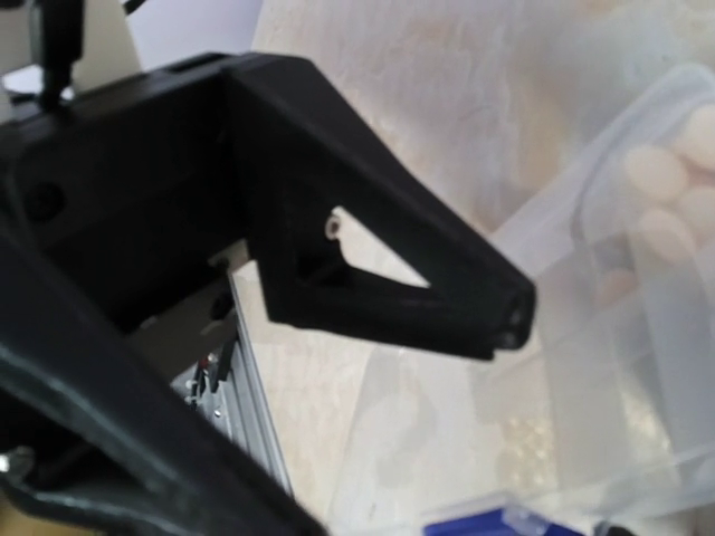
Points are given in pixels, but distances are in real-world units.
The distance from the spot at pixel (15,504) to the spot at pixel (187,68) is 4.0 inches.
The camera is separated from the spot at pixel (187,68) by 5.1 inches.
Looking through the camera, the spot at pixel (410,420) is about 7.6 inches away.
